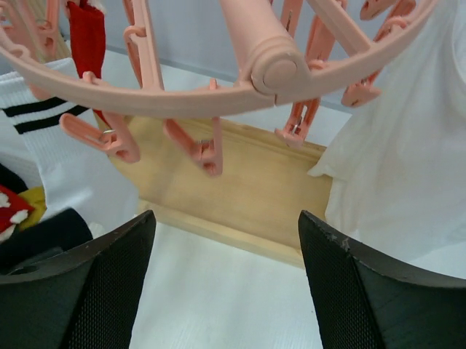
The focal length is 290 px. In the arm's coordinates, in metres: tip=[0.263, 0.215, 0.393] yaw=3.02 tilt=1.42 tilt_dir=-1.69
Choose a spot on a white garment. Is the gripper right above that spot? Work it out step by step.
White garment: at (395, 160)
Going straight down, the gripper lands at: (223, 306)
Error right in the image: about 0.209 m
Error up in the image: about 0.138 m
Image right, in the arm's axes = (cos(yaw), sin(yaw)) = (cos(3.02), sin(3.02)) = (-0.993, 0.121)
Image up, in the arm's axes = (-sin(yaw), cos(yaw)) = (-0.121, -0.993)
Move = error right * image right + error up * image up = 0.209 * (-0.993, 0.121) + 0.138 * (-0.121, -0.993) = (-0.224, -0.112) m
Goal = tip + move = (0.263, 0.215) + (-0.224, -0.112) = (0.039, 0.103) m
Length of the move = sqrt((-0.224)^2 + (-0.112)^2) = 0.250 m
Lined up (within 0.02 m)? 0.250 >= 0.02, so no
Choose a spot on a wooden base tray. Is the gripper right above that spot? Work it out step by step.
Wooden base tray: at (246, 209)
Going straight down, the gripper lands at: (223, 306)
Error right in the image: about 0.042 m
Error up in the image: about 0.173 m
Image right, in the arm's axes = (cos(yaw), sin(yaw)) = (cos(3.02), sin(3.02)) = (-0.993, 0.121)
Image up, in the arm's axes = (-sin(yaw), cos(yaw)) = (-0.121, -0.993)
Move = error right * image right + error up * image up = 0.042 * (-0.993, 0.121) + 0.173 * (-0.121, -0.993) = (-0.063, -0.167) m
Goal = tip + move = (0.263, 0.215) + (-0.063, -0.167) = (0.200, 0.048) m
Length of the move = sqrt((-0.063)^2 + (-0.167)^2) = 0.178 m
Lined up (within 0.02 m)? 0.178 >= 0.02, so no
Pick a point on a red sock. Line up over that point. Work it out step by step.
Red sock: at (86, 18)
Going straight down, the gripper lands at: (223, 306)
Error right in the image: about -0.136 m
Error up in the image: about 0.210 m
Image right, in the arm's axes = (cos(yaw), sin(yaw)) = (cos(3.02), sin(3.02)) = (-0.993, 0.121)
Image up, in the arm's axes = (-sin(yaw), cos(yaw)) = (-0.121, -0.993)
Move = error right * image right + error up * image up = -0.136 * (-0.993, 0.121) + 0.210 * (-0.121, -0.993) = (0.110, -0.225) m
Goal = tip + move = (0.263, 0.215) + (0.110, -0.225) = (0.373, -0.010) m
Length of the move = sqrt(0.110^2 + (-0.225)^2) = 0.250 m
Lined up before the move (within 0.02 m)? 0.250 >= 0.02, so no
